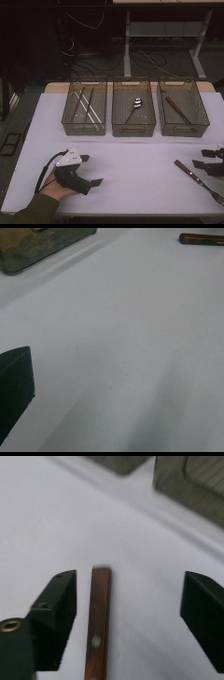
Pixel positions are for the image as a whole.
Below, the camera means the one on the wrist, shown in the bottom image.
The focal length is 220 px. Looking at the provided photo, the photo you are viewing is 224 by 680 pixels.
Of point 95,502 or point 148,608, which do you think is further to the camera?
point 95,502

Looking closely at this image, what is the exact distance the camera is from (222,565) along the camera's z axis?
181 millimetres

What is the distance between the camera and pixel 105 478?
249 millimetres

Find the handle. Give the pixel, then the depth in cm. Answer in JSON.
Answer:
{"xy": [98, 626], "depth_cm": 15.4}

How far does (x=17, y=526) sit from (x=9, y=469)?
10.3 centimetres

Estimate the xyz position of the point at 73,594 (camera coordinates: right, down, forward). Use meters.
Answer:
(-0.017, 0.012, 0.095)

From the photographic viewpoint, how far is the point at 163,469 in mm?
203

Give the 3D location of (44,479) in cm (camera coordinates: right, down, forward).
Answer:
(-8.0, -10.5, 25.9)

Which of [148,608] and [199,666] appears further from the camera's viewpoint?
[148,608]

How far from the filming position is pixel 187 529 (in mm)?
203

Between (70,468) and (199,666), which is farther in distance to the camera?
(70,468)

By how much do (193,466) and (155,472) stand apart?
0.141 feet

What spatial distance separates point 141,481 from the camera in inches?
9.49

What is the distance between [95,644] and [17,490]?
0.660 feet

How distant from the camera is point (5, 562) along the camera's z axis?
20.1cm

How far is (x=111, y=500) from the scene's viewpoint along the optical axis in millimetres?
230

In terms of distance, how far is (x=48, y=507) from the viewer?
233 millimetres

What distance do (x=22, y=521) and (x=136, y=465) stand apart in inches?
5.50
